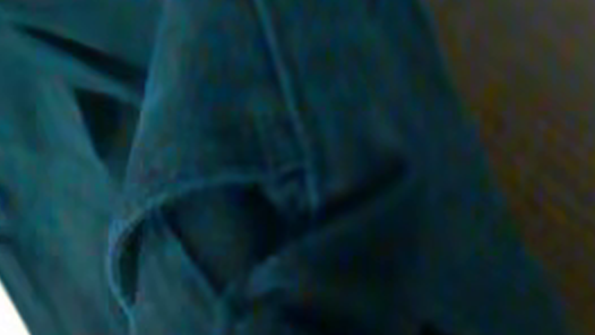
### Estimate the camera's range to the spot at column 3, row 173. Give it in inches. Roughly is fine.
21 inches

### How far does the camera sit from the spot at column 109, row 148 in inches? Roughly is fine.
18 inches

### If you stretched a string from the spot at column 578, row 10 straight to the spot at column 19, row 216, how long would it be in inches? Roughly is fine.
15 inches

